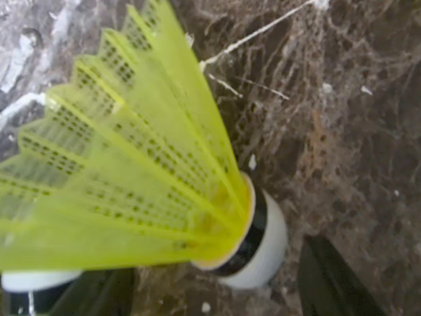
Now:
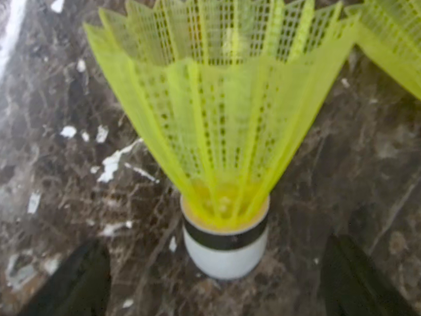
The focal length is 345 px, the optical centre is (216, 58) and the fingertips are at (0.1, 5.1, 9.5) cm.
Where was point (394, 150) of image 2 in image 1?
out of view
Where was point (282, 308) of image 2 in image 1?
[358, 237]
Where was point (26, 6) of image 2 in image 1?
out of view
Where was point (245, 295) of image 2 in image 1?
[322, 221]
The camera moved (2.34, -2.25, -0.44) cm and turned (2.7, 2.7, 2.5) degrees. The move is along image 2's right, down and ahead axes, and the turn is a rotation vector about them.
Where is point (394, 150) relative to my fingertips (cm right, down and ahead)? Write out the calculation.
Same point in image 1: out of view, so can't triangulate
Depth ~ 13.0 cm
Right of the camera ~ 6.7 cm
Down from the camera ~ 3.2 cm
Offset = (right, down, depth) - fingertips = (6.7, 3.2, 13.0) - (0.1, 5.1, 9.5) = (6.6, -1.9, 3.5) cm
Between the fingers? no
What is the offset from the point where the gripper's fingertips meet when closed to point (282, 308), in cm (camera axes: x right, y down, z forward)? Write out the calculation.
Same point in image 1: (358, 237)
Lens distortion: small
Without the rotation = (358, 237) rotated by (-2.7, -2.7, -2.5) degrees = (351, 248)
Shift in x = 351 - 282 = 69 px
Pixels from centre = 351 - 216 = 135 px
Depth = (focal length * move right - pixels from centre * move ahead) / shift = (345 * 2.34 - 135 * (-0.44)) / 69 = (807.3 - (-59.4)) / 69 = 866.7 / 69 = 12.6 cm
Right of the camera ~ 2.4 cm
Down from the camera ~ 8.5 cm
Offset = (right, down, depth) - fingertips = (2.4, 8.5, 12.6) - (0.1, 5.1, 9.5) = (2.3, 3.4, 3.1) cm
Between the fingers? no
